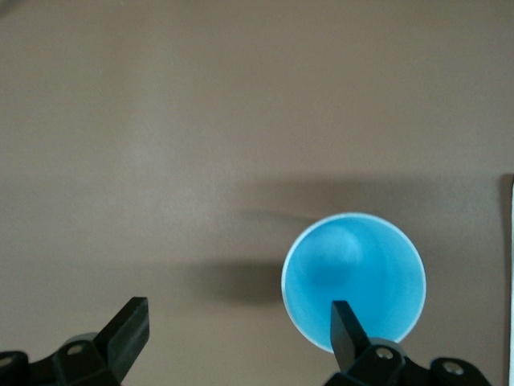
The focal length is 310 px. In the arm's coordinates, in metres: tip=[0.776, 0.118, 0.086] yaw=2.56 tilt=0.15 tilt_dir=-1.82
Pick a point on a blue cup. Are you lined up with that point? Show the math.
Blue cup: at (354, 257)
Where the gripper would land: (252, 278)
Error right in the picture ≈ 0.081 m
Error up in the picture ≈ 0.016 m
Picture right, in the arm's axes = (cos(yaw), sin(yaw)) = (cos(2.56), sin(2.56)) = (-0.836, 0.549)
Picture up, in the arm's axes = (-sin(yaw), cos(yaw)) = (-0.549, -0.836)
Move = error right × picture right + error up × picture up = 0.081 × (-0.836, 0.549) + 0.016 × (-0.549, -0.836) = (-0.076, 0.031) m
New position = tip + move = (0.776, 0.118) + (-0.076, 0.031) = (0.700, 0.149) m
Length of the move = √((-0.076)² + 0.031²) = 0.082 m
Lined up (within 0.02 m)? 0.082 ≥ 0.02, so no
